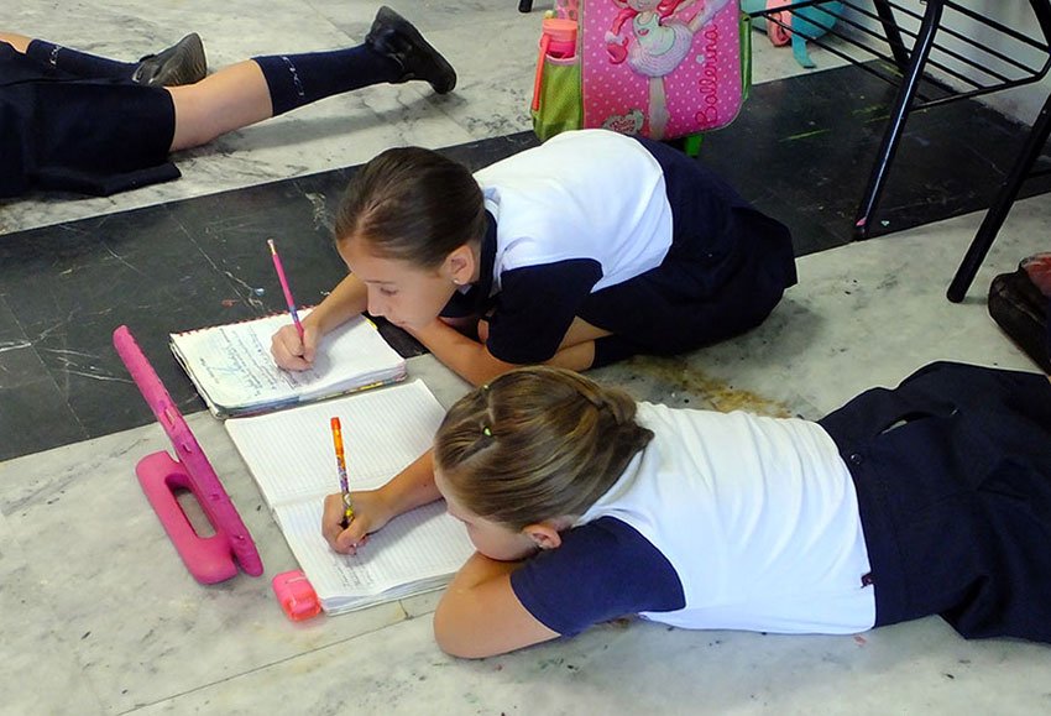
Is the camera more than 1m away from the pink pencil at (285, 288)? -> Yes.
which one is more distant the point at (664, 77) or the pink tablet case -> The point at (664, 77), it's more distant.
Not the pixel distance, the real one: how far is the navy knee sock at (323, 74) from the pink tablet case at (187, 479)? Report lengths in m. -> Looks like 0.89m.
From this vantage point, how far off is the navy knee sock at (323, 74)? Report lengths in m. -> Around 2.68m.
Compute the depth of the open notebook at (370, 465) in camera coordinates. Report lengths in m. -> It's roughly 1.99m from the lens.
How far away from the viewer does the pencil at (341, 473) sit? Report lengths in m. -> It's about 1.86m away.
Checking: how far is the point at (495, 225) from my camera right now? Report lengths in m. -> The camera is 1.98m from the point at (495, 225).
